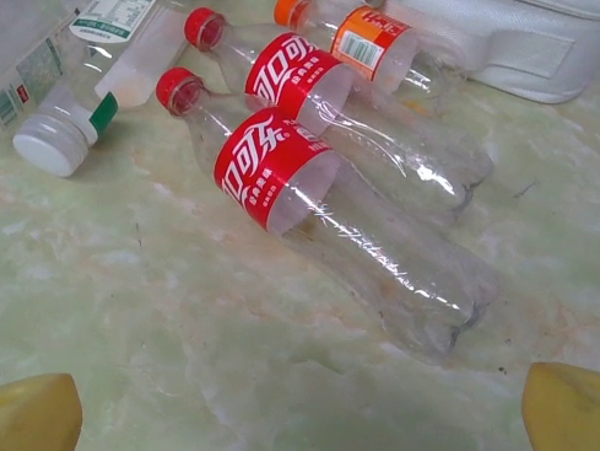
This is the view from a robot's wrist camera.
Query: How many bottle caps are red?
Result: Two
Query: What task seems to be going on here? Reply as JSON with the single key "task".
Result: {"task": "picking up empty plastic bottles"}
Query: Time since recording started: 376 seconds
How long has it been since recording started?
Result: 376 seconds
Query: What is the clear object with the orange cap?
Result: A plastic bottle
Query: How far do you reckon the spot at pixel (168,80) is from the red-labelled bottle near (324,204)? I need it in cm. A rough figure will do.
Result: Measured in 3D, the distance from the spot at pixel (168,80) to the red-labelled bottle near (324,204) is 14 centimetres.
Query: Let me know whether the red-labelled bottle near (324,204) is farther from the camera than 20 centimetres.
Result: yes
